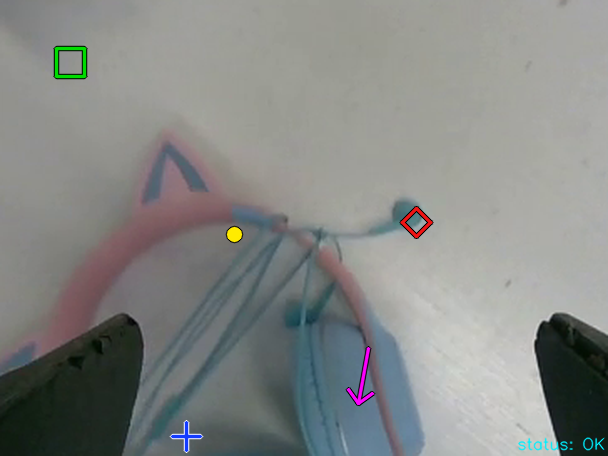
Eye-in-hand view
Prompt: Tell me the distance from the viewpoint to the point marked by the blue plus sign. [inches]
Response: 14.5

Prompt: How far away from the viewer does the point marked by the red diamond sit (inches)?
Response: 14.6

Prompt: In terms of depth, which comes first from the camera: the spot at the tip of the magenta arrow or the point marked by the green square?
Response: spot at the tip of the magenta arrow

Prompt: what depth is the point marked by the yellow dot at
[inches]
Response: 14.7

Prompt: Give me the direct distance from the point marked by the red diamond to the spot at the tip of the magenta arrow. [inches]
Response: 4.4

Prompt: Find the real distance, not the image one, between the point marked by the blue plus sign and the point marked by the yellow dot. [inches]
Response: 4.5

